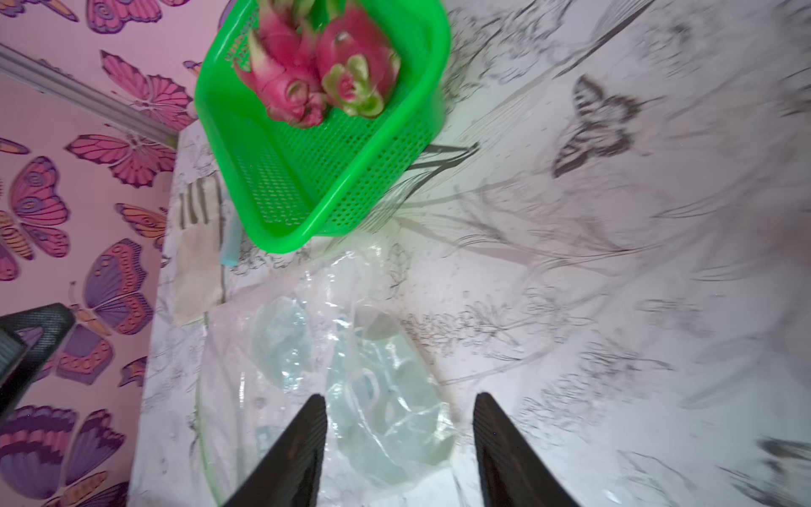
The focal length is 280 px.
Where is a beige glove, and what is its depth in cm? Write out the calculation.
Position in the image: (198, 275)
Edges: (197, 318), (199, 178)
Size in pixels = √((199 - 197)² + (318 - 178)²) = 140 px
Actual size ≈ 24.1 cm
Distance from the camera = focal length × actual size / size in pixels = 280 × 24.1 / 140 = 48.2 cm
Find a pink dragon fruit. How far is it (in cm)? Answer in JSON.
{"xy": [356, 57], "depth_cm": 27.7}
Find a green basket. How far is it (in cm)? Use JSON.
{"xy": [308, 180], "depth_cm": 40.7}
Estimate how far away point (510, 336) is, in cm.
24.8
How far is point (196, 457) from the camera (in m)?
0.421
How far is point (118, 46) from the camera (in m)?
0.502
